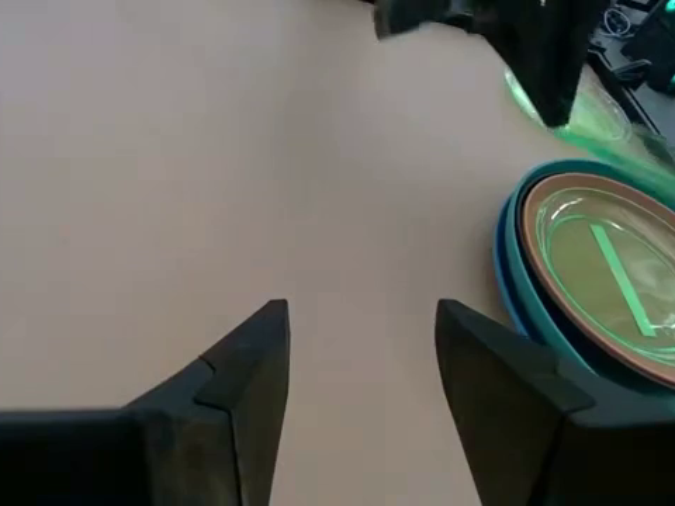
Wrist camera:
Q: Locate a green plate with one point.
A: 627,283
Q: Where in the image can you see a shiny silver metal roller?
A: no shiny silver metal roller in view
